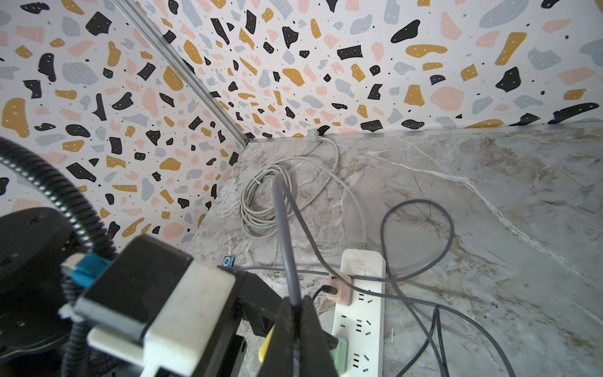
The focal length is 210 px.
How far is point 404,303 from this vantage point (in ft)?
1.10

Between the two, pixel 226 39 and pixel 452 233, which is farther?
pixel 226 39

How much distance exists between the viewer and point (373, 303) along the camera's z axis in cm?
33.6

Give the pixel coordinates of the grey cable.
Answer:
(287, 244)

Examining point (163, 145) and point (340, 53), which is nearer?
point (340, 53)

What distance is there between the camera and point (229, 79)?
2.142ft

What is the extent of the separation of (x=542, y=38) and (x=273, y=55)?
489 mm

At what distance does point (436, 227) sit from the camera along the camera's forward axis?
1.233ft

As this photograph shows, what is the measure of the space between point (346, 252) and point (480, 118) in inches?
15.28

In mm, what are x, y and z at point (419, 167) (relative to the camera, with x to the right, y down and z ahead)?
(262, -39, 452)

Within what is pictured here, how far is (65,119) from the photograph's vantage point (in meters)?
0.51

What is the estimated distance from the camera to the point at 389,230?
1.352 ft

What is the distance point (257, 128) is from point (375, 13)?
0.52 metres

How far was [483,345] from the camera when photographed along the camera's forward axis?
277 mm

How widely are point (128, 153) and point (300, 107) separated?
1.678 ft

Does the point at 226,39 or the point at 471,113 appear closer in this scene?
the point at 471,113

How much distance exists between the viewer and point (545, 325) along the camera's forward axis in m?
0.26

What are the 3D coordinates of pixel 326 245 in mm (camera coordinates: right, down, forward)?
(64, 117, 456)
